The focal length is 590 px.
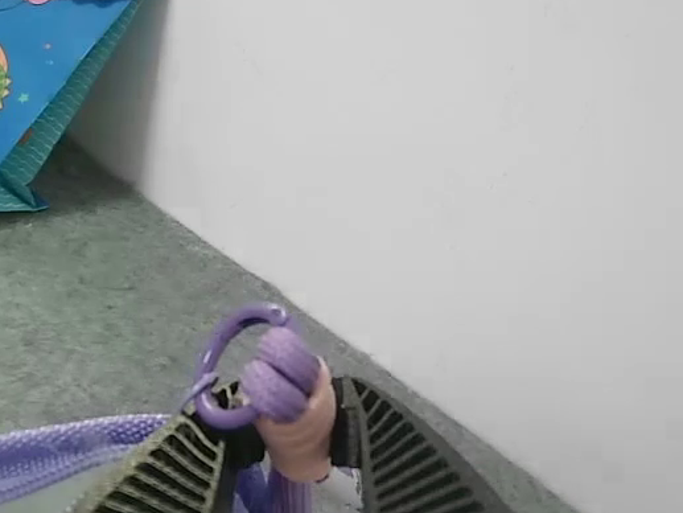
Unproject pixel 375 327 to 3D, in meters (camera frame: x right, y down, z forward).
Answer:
(0.029, 0.060, 0.499)

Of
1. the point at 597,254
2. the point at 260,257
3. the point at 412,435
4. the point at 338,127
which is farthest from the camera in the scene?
the point at 260,257

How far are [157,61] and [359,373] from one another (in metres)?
0.325

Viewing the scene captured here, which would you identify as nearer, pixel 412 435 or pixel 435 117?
pixel 412 435

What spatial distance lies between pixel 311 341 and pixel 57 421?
20.1 centimetres

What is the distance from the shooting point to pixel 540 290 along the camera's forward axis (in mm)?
416

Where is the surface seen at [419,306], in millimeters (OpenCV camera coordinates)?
(62, 39, 471)

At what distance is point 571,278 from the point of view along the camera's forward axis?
403 millimetres

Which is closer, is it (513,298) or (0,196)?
(513,298)

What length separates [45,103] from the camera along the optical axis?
18.59 inches

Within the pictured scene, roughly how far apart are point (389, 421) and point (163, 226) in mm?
494

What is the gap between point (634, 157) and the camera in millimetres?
362

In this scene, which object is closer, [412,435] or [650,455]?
[412,435]

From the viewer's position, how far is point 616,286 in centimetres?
39.0

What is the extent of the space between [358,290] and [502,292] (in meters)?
0.121

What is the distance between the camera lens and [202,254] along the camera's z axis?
0.550m

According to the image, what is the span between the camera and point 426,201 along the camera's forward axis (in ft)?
1.446

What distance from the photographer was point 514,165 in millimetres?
400

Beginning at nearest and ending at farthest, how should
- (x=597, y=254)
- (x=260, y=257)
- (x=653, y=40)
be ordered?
(x=653, y=40), (x=597, y=254), (x=260, y=257)

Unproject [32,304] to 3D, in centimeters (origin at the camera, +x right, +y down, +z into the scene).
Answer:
(-22.8, 3.6, 44.1)

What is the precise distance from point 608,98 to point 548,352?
0.580 feet

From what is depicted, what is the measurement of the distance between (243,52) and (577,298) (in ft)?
1.037

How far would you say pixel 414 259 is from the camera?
0.461 m
